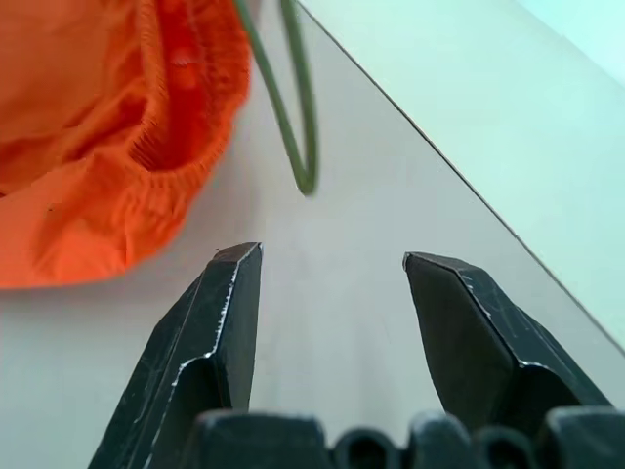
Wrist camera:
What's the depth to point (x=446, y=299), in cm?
8
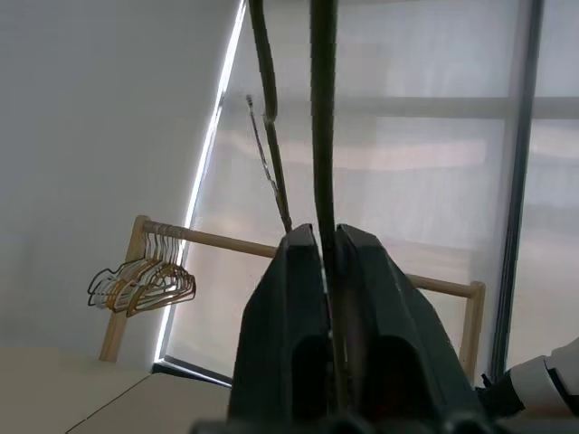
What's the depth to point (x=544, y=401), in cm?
35
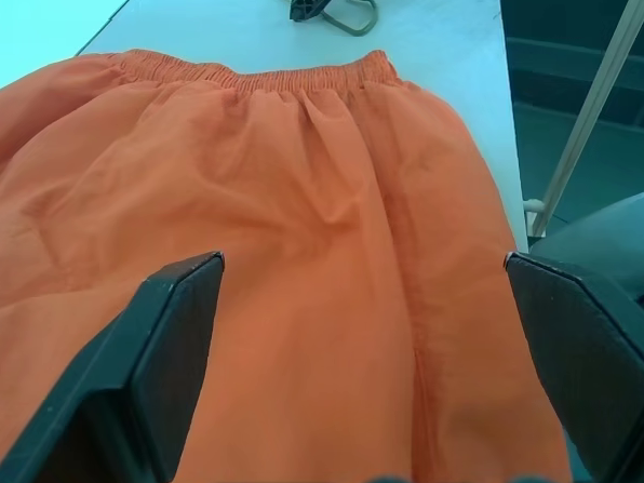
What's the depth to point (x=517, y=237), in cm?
21
